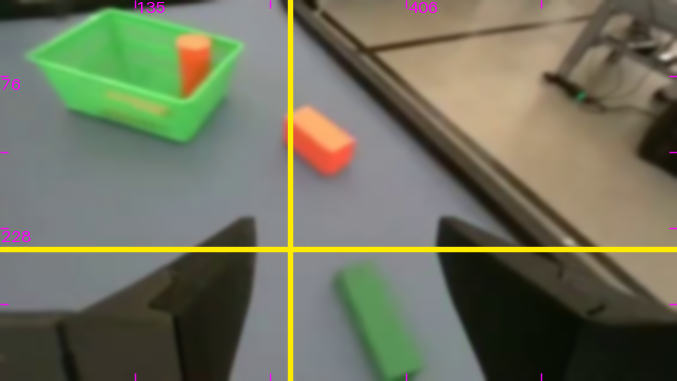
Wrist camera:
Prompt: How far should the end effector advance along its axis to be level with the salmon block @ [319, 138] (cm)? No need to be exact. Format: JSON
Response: {"result_cm": 22}

